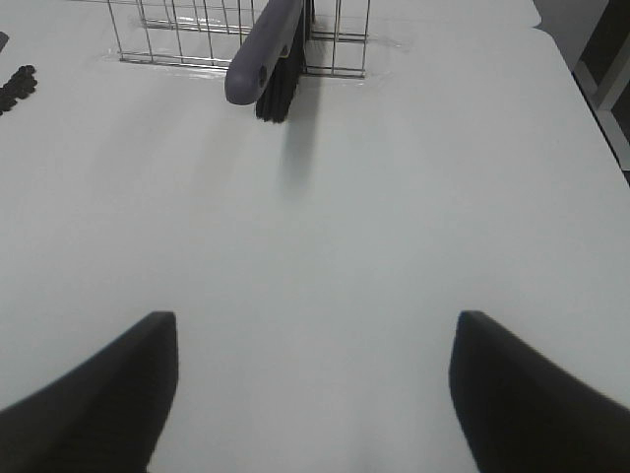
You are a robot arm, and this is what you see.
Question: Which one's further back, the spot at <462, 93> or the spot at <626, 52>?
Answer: My answer is the spot at <626, 52>.

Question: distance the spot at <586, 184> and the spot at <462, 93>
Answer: Somewhere around 174 mm.

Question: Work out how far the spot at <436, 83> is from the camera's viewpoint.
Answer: Its depth is about 591 mm.

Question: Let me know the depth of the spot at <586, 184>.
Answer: Maybe 488 mm.

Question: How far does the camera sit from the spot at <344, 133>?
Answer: The spot at <344, 133> sits about 527 mm away.

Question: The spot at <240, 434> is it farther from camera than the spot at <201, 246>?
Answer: No.

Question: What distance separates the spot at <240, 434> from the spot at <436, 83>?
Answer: Around 447 mm, point to point.

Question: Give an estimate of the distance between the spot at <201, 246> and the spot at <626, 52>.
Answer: I'd say 1465 mm.

